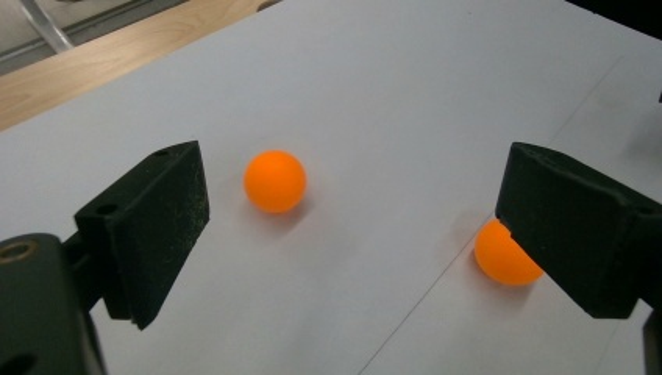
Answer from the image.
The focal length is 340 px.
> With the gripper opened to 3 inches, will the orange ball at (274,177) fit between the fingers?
Yes
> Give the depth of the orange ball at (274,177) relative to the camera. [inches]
8.0 inches
